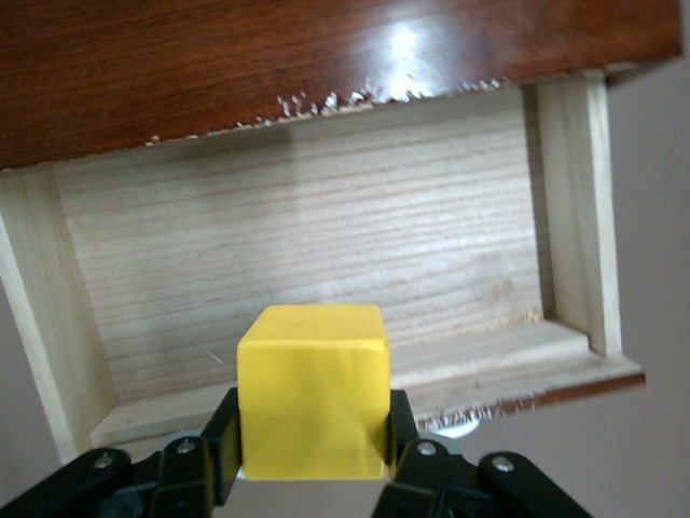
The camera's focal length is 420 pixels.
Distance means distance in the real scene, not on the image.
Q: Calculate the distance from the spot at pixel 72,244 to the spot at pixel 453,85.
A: 23.8 centimetres.
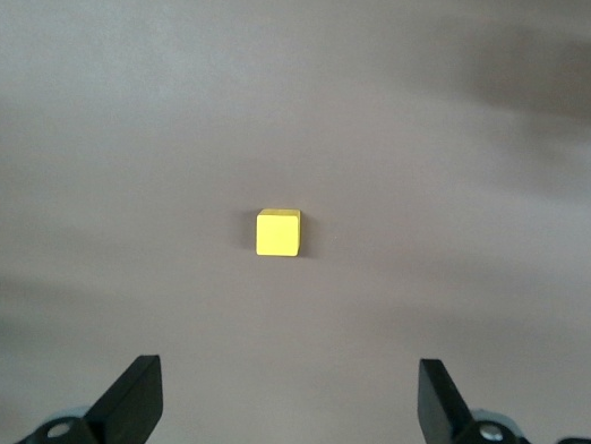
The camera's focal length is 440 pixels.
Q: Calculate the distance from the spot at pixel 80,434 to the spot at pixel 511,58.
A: 57.2 centimetres.
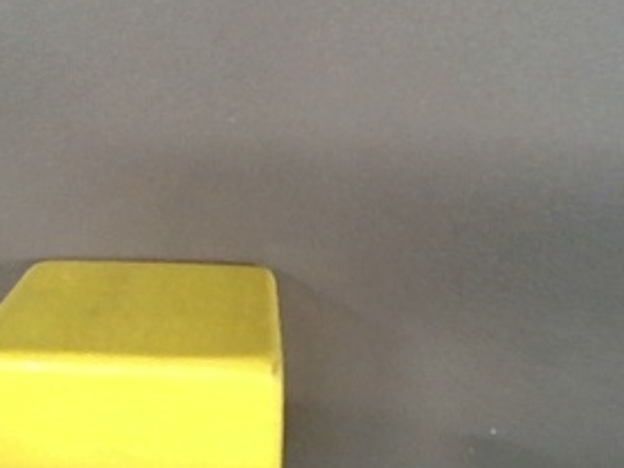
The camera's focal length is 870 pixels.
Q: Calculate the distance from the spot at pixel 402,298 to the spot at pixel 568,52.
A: 5.8 centimetres.
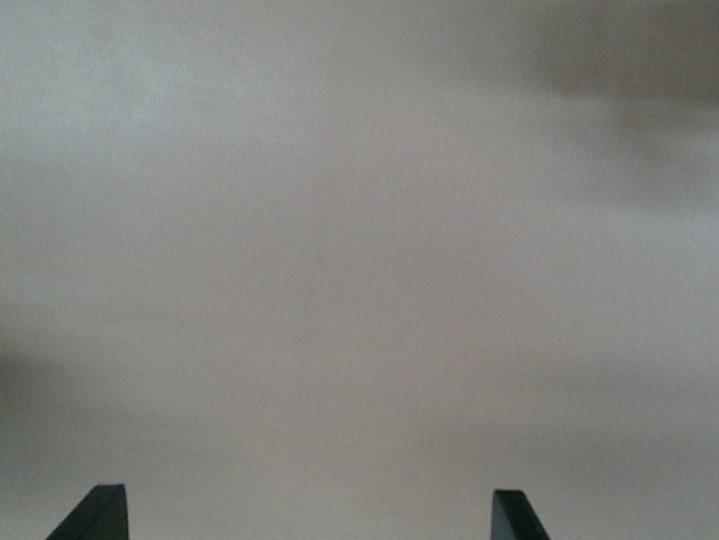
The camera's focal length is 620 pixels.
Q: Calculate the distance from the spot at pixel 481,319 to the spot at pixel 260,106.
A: 30.0 centimetres.
